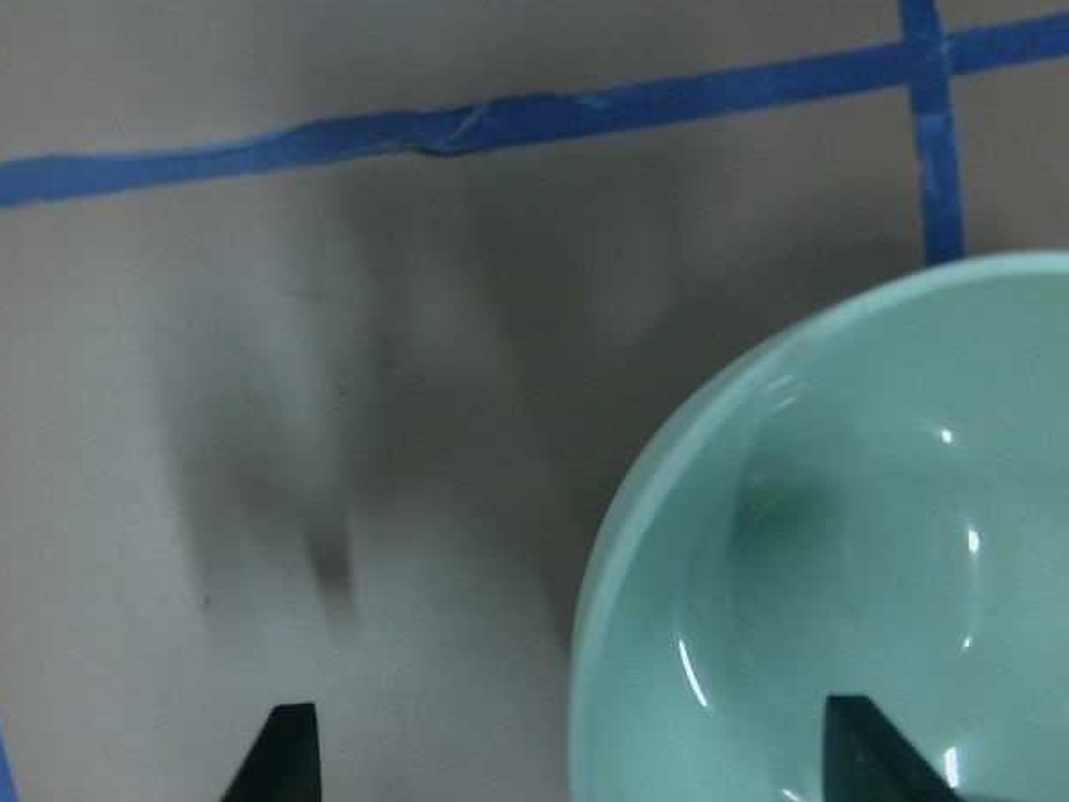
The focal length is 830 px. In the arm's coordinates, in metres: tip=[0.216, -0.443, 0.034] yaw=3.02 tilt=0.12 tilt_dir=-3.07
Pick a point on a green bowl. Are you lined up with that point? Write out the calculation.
Green bowl: pixel (844, 520)
Going straight down, the gripper lands at: (566, 718)
Gap right in the picture ≈ 0.072 m
Gap up in the picture ≈ 0.030 m
Picture right, in the arm's axes = (cos(yaw), sin(yaw)) = (cos(3.02), sin(3.02)) = (-0.993, 0.121)
Picture up, in the arm's axes = (-sin(yaw), cos(yaw)) = (-0.121, -0.993)
Move = gap right * picture right + gap up * picture up = 0.072 * (-0.993, 0.121) + 0.030 * (-0.121, -0.993) = (-0.075, -0.021) m
New position = tip + move = (0.216, -0.443) + (-0.075, -0.021) = (0.141, -0.464) m
Distance to move = sqrt((-0.075)^2 + (-0.021)^2) = 0.078 m
Lined up (within 0.02 m)? 0.078 >= 0.02, so no
